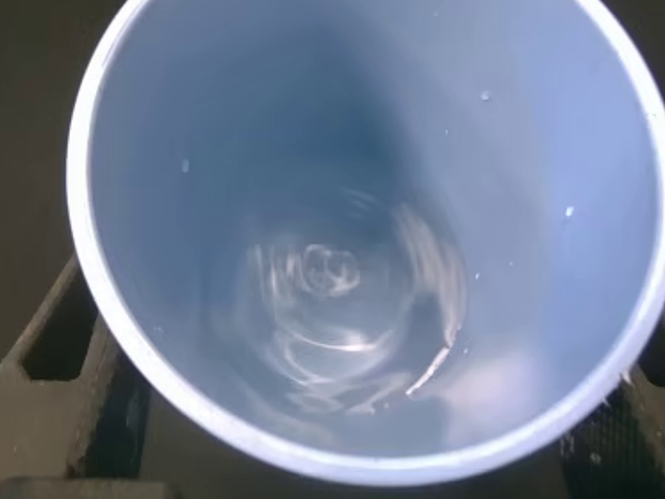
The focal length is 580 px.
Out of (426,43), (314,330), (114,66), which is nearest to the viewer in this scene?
(114,66)

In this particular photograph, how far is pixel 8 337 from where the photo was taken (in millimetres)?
208

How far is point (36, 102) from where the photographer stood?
0.238 m

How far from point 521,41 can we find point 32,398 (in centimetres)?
9.3

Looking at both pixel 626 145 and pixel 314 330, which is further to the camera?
pixel 314 330

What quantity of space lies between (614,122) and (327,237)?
0.082 m

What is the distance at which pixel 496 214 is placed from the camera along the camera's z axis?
0.401ft

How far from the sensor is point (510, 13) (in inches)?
3.70

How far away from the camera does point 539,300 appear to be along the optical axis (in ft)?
0.349

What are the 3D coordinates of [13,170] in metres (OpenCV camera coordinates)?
(-0.131, -0.032, 0.229)

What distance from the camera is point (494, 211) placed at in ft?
0.403

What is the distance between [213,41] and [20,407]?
6.5 centimetres

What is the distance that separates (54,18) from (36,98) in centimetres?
4.2

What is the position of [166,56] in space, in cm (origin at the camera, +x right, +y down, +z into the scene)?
(-2.7, -3.2, 9.2)

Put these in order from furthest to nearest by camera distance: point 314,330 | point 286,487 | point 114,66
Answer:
point 286,487 → point 314,330 → point 114,66

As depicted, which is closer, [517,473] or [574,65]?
[574,65]

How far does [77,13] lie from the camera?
0.828ft

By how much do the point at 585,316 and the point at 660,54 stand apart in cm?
21.0

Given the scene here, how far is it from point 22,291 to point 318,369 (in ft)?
0.433

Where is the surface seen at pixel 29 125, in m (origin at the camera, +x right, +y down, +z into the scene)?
(-0.128, -0.052, 0.235)

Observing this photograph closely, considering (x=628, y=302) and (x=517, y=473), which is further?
(x=517, y=473)

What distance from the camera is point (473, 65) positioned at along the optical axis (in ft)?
0.345

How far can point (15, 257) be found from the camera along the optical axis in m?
0.217
